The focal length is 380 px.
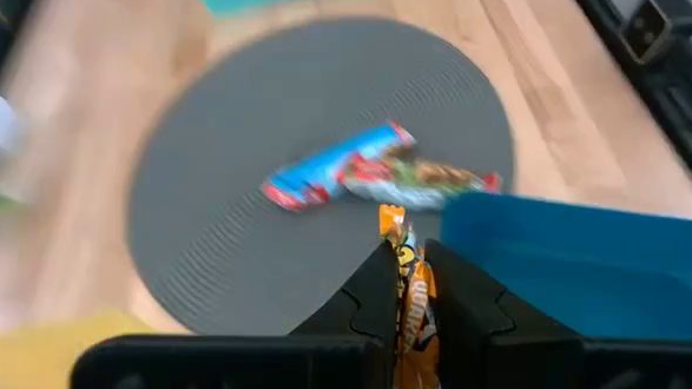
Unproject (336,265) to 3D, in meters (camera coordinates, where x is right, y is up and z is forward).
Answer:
(-0.007, -0.057, 0.308)

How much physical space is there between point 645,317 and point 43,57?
72.8cm

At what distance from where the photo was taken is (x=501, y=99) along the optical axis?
1.164ft

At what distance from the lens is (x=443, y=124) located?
35.3cm

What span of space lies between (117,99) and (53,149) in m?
0.087

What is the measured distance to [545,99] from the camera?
1.139ft

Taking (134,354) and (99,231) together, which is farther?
(99,231)

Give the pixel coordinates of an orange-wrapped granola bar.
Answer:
[391, 226]

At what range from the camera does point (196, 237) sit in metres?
0.346

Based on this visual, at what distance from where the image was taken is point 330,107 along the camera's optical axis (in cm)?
39.0

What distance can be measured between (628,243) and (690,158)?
121mm

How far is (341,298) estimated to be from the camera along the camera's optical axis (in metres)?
0.071

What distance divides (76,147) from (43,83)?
146mm

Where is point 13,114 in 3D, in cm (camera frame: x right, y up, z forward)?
(-39.8, 9.6, 46.9)

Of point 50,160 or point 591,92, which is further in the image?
point 50,160

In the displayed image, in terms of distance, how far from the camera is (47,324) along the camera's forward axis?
1.097 ft

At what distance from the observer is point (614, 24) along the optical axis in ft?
1.197

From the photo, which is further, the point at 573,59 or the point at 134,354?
the point at 573,59
